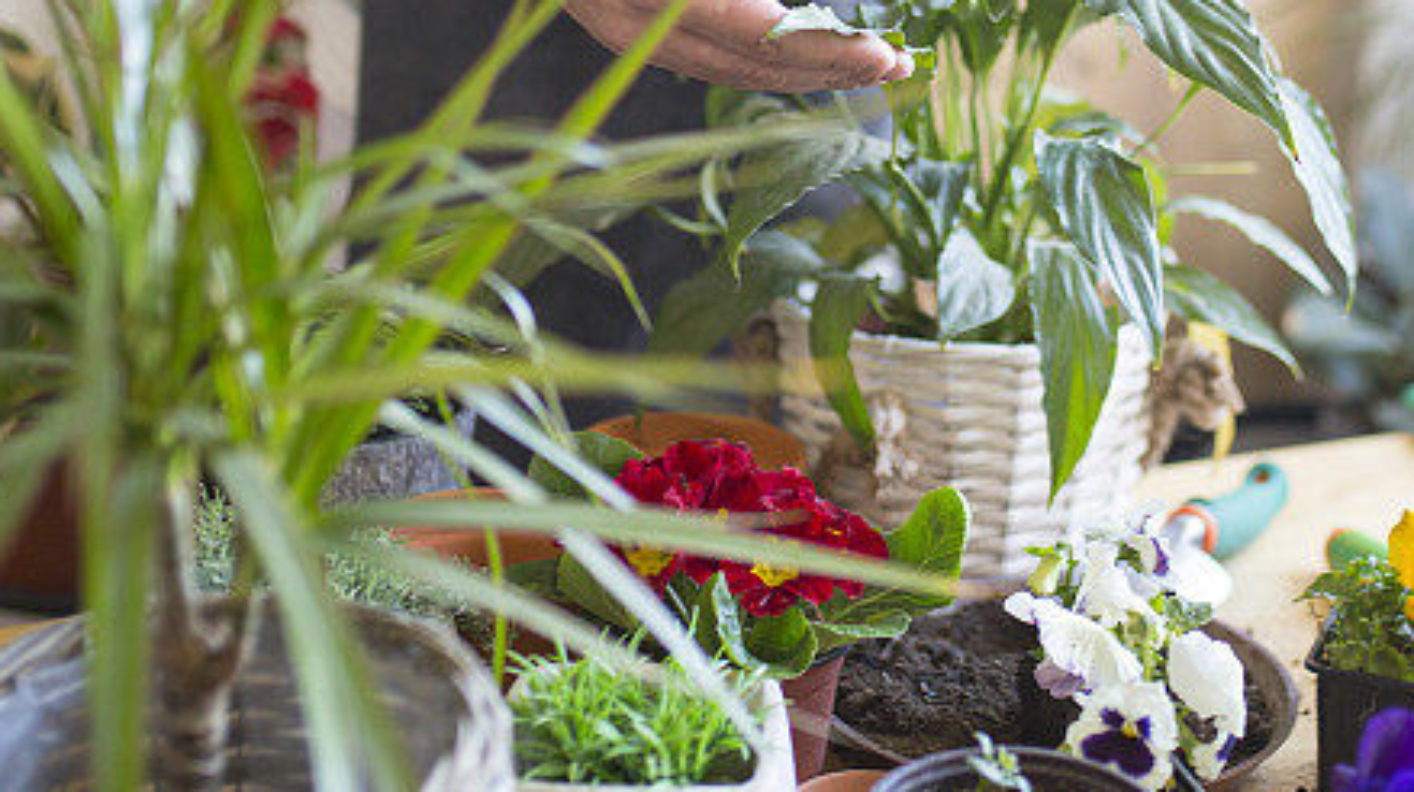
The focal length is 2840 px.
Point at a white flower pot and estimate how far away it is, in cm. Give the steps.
Pixel: (967, 439)
Opposite edges: (781, 397), (1138, 471)
Span in the image = √((1138 - 781)² + (471 - 397)²) = 365 px
Actual span ≈ 16.5 cm
Depth = focal length × actual span / span in the image = 2840 × 16.5 / 365 = 128.4 cm
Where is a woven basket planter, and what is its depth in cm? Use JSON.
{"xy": [40, 777], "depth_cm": 91.8}
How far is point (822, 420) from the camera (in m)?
1.315
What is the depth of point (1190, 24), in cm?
123.9
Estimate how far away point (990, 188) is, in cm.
132.8
